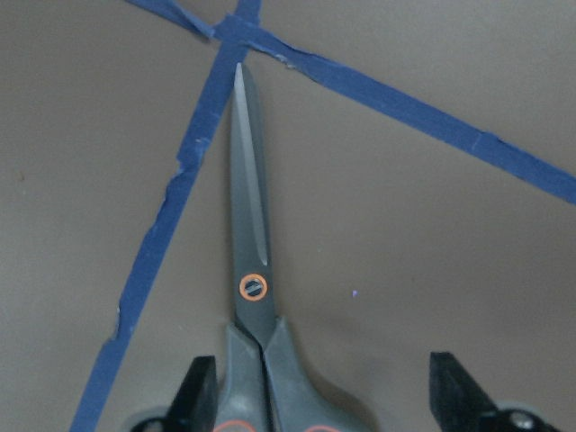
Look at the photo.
What's the spatial distance between the spot at pixel (433, 148) and the spot at pixel (336, 160) (inches)?
1.5
What's the distance from my viewpoint to the spot at pixel (251, 240) (inches)?
6.2
In the actual world, the spot at pixel (270, 125) is how far from the spot at pixel (27, 211) (inches)?
3.9
Looking at this photo, what's the depth of the spot at pixel (29, 414) (inches)?
6.9
